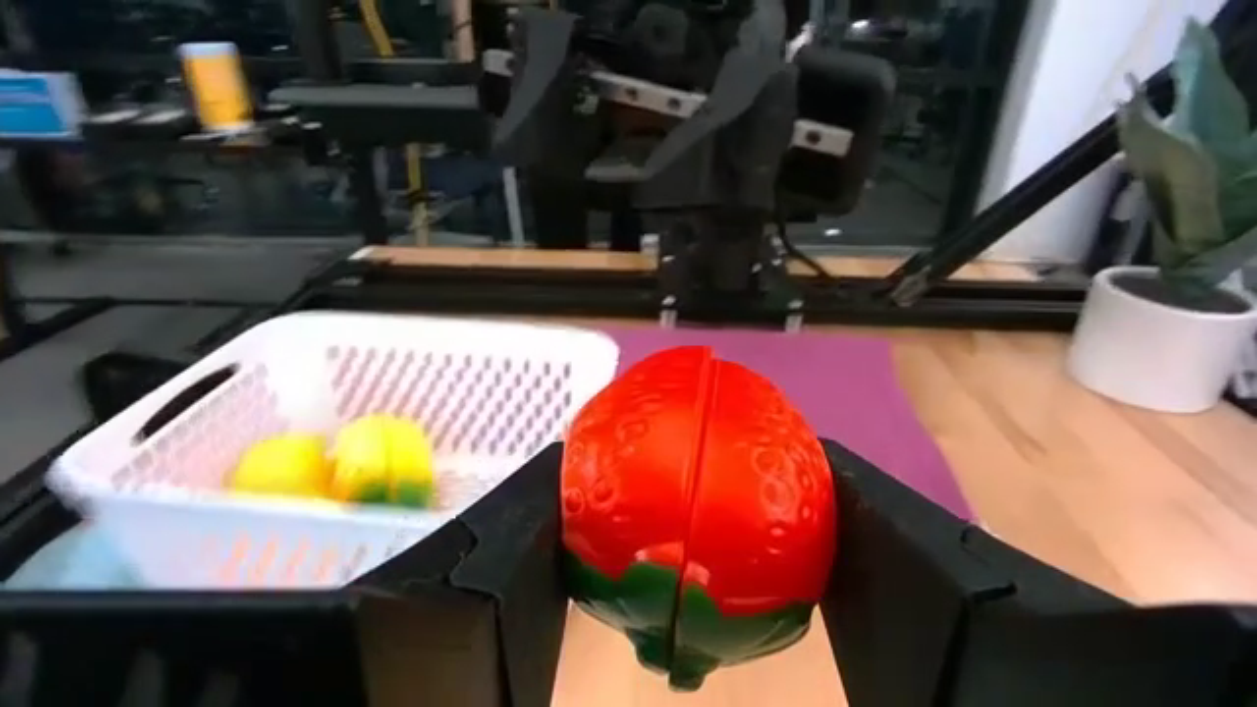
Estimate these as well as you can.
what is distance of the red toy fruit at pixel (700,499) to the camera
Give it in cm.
7.8 centimeters
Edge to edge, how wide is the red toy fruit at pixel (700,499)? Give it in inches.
1.7 inches
